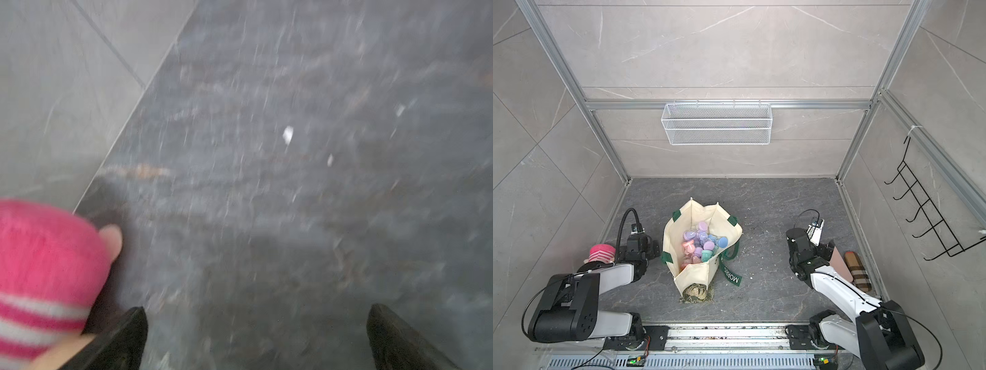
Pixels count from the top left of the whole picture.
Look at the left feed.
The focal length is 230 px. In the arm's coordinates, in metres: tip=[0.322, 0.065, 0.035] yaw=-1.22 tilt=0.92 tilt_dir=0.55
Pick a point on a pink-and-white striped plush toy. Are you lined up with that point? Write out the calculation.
Pink-and-white striped plush toy: pixel (2, 282)
Going straight down, the gripper lands at: (274, 321)
Offset right in the picture: about -0.122 m
Offset up in the picture: about 0.017 m
Picture right, in the arm's axes = (cos(yaw), sin(yaw)) = (cos(-1.22), sin(-1.22)) = (0.344, -0.939)
Picture up, in the arm's axes = (-sin(yaw), cos(yaw)) = (0.939, 0.344)
Move = offset right * picture right + offset up * picture up = -0.122 * (0.344, -0.939) + 0.017 * (0.939, 0.344) = (-0.026, 0.120) m
Target = tip + move = (0.322, 0.065) + (-0.026, 0.120) = (0.296, 0.185) m
Distance to move = sqrt((-0.026)^2 + 0.120^2) = 0.123 m
Lined up (within 0.02 m)? 0.123 >= 0.02, so no
